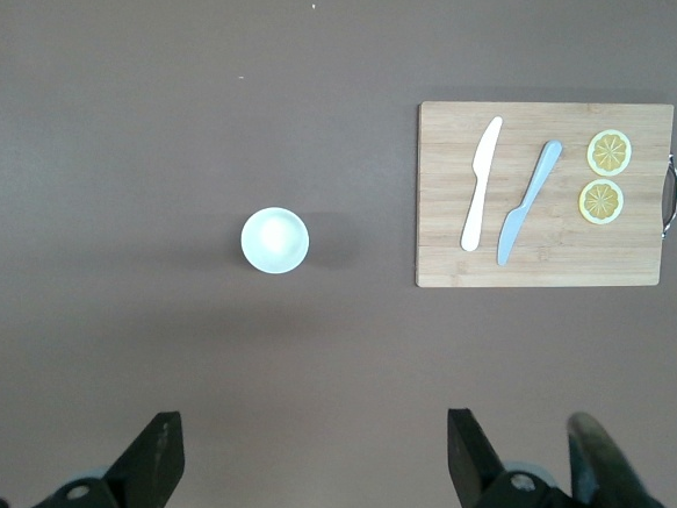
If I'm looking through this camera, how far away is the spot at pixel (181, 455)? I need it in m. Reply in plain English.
The depth of the spot at pixel (181, 455) is 0.151 metres.
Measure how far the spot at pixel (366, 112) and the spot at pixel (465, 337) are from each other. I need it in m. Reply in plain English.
The spot at pixel (366, 112) and the spot at pixel (465, 337) are 0.328 metres apart.
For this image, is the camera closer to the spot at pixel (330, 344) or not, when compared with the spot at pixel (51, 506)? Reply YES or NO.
NO
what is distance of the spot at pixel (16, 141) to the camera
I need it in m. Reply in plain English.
As far as I can tell, the spot at pixel (16, 141) is 0.576 metres from the camera.
